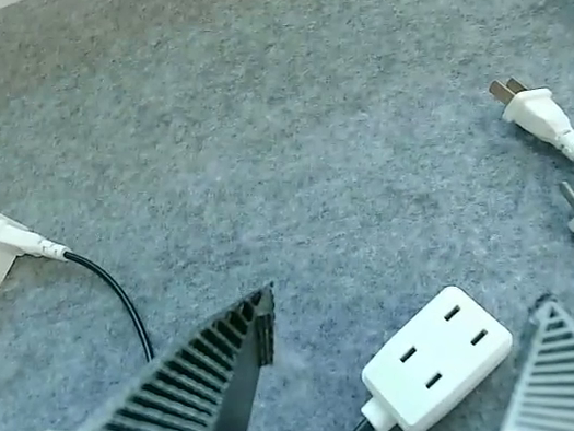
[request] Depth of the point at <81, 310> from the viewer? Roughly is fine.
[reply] approximately 256 mm
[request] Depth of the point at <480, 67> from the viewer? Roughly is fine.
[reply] approximately 249 mm
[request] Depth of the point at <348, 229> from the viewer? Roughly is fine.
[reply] approximately 231 mm
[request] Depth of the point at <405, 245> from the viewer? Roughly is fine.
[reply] approximately 220 mm
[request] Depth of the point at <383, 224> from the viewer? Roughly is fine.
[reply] approximately 227 mm
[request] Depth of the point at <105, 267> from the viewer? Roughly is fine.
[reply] approximately 261 mm
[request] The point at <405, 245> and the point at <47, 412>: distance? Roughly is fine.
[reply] approximately 187 mm
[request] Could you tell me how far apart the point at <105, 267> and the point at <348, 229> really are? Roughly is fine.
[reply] approximately 129 mm
